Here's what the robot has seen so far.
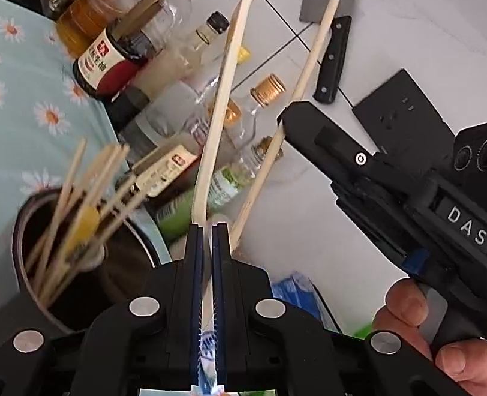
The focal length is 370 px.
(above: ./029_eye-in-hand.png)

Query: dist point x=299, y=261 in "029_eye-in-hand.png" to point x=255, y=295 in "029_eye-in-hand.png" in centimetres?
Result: 41.8 cm
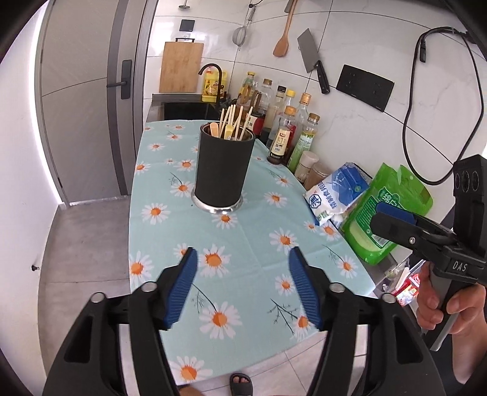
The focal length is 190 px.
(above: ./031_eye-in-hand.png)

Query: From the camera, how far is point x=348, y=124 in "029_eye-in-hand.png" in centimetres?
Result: 46.9 cm
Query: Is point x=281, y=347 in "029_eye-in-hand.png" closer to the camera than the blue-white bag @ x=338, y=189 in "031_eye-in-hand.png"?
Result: yes
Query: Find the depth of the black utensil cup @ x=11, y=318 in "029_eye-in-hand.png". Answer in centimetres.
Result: 16.1 cm
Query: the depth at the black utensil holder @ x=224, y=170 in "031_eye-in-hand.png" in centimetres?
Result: 34.2 cm
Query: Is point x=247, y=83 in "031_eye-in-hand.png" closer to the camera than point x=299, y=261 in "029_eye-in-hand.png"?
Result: no
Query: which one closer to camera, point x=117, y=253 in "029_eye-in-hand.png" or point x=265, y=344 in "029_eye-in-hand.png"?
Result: point x=265, y=344 in "029_eye-in-hand.png"
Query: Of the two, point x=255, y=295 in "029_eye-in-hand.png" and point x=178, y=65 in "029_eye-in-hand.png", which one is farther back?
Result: point x=178, y=65 in "029_eye-in-hand.png"
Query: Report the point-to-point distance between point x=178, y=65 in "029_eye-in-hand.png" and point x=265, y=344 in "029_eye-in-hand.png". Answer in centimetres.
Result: 50.5 cm
